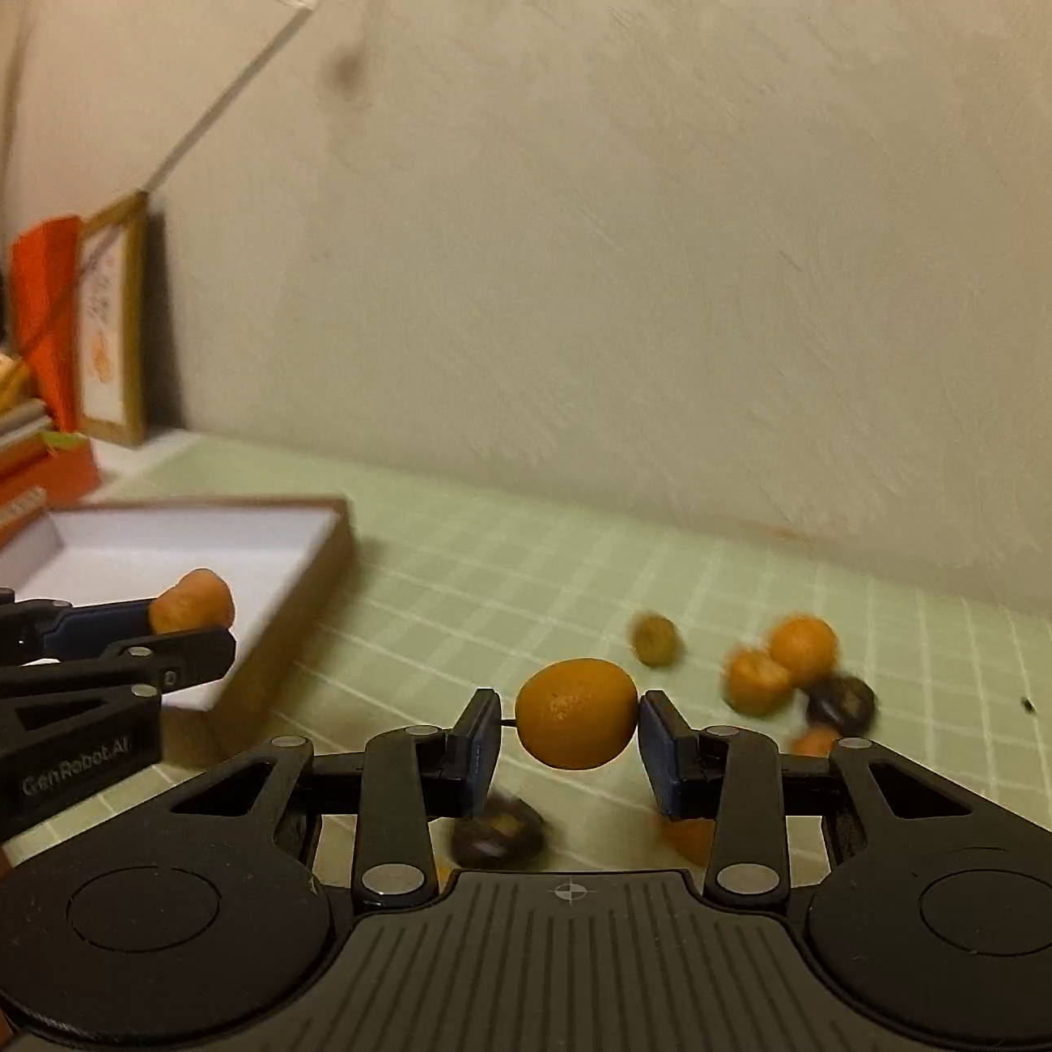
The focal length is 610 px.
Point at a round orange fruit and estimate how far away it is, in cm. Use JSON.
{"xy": [576, 713], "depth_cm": 13.0}
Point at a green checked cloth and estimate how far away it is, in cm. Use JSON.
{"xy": [491, 567], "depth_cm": 40.5}
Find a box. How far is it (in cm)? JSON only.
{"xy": [167, 543], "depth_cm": 41.2}
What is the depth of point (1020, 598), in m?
0.375
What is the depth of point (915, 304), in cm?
32.9
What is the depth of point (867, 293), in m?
0.340
